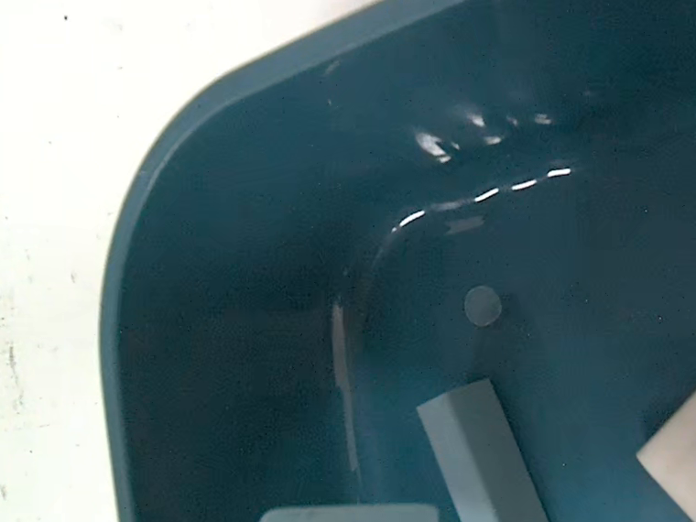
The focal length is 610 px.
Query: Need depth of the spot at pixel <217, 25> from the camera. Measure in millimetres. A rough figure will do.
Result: About 228 mm
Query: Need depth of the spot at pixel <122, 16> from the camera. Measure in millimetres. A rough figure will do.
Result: About 257 mm
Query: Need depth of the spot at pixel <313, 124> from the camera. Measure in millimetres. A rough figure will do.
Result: About 132 mm
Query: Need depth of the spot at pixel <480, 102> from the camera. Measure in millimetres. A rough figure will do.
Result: About 125 mm
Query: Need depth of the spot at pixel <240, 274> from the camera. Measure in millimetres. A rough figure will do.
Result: About 158 mm
